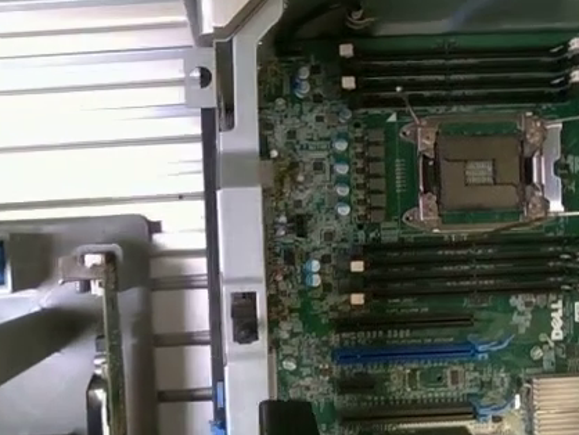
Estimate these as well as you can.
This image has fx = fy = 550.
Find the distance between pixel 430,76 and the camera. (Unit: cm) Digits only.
37.1
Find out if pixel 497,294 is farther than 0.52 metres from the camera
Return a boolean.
false
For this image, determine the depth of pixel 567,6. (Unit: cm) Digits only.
34.4
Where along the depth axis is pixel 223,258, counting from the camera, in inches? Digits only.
8.1
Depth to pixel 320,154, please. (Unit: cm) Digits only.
36.3
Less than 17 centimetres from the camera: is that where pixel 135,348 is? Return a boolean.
false
